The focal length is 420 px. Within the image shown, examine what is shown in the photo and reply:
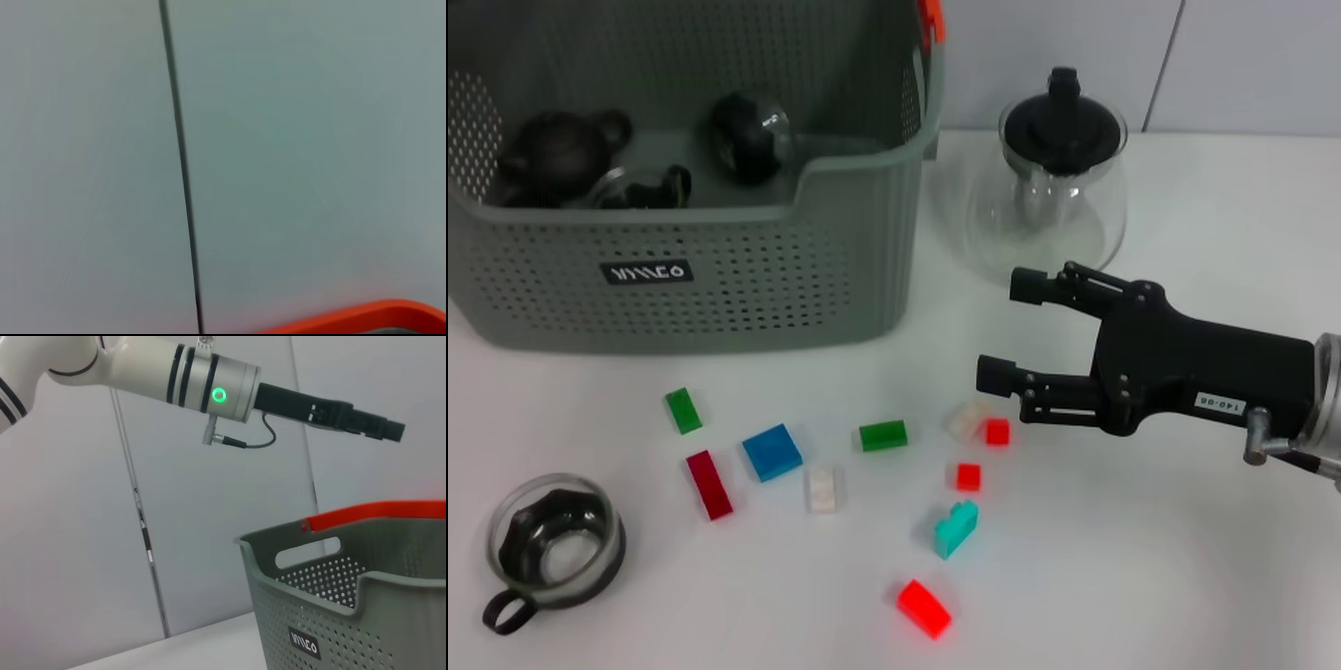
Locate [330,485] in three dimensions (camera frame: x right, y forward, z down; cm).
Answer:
(20.0, 81.6, -3.7)

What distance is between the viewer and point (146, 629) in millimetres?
790

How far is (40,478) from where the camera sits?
0.730 meters

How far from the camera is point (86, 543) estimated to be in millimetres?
757

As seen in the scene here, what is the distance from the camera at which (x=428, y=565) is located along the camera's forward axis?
57.8cm

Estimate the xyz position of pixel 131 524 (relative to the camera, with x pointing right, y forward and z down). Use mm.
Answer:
(-176, 775, 37)

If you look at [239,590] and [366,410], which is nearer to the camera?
[366,410]

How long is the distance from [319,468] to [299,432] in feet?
0.273

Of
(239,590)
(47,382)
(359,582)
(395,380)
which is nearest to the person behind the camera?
(359,582)

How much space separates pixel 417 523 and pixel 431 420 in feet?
0.473

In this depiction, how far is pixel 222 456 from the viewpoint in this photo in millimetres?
813

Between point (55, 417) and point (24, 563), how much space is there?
0.256 m

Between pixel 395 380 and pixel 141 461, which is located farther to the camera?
pixel 141 461

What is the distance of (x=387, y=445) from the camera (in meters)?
0.664

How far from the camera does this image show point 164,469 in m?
0.785

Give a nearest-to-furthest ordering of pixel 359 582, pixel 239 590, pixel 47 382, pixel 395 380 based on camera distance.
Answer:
pixel 359 582 → pixel 395 380 → pixel 47 382 → pixel 239 590

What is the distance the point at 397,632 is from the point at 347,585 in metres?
0.346

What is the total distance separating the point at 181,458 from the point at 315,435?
26.5 cm

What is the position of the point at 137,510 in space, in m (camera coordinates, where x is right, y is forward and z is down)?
(-0.165, 0.777, 0.011)

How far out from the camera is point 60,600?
750 mm

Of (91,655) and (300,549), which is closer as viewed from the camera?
(91,655)

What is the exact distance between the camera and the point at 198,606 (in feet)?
2.673

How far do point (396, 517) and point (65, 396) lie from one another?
1.881 feet
